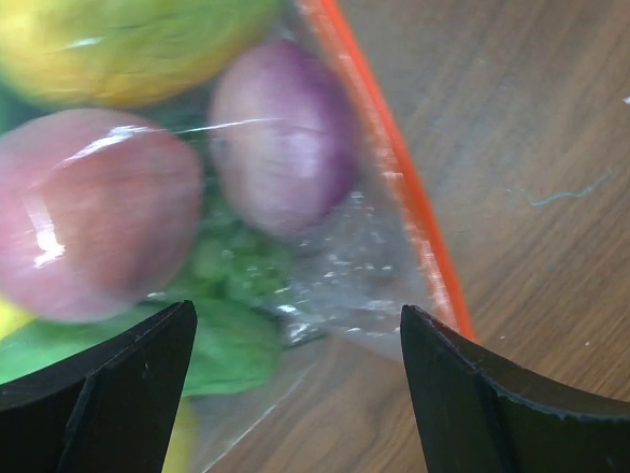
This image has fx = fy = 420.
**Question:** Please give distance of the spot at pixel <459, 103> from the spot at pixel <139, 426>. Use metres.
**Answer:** 0.195 metres.

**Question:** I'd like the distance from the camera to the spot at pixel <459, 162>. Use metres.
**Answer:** 0.216 metres.

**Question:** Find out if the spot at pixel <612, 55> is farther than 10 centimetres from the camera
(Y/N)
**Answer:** Y.

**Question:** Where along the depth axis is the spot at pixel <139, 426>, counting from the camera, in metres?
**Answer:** 0.102 metres.

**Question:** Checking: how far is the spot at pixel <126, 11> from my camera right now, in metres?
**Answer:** 0.130 metres.

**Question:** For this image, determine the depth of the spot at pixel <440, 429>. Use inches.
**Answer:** 4.0 inches.

